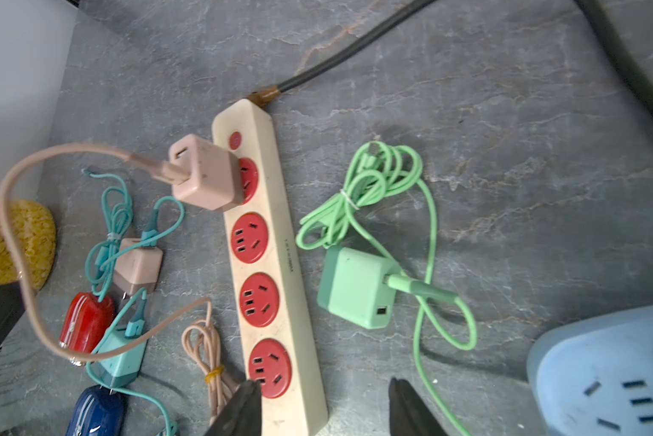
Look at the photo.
- If you convert top-origin pixel y to y-up coordinates using y' = height - y, which has the larger y', the cream power strip or the plug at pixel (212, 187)?
- The plug
- Would the plug be right of centre in a horizontally flipped copy of this image?
- Yes
- To set a cup down right next to the plug, which side of the image should it go on, right or left?
- Left
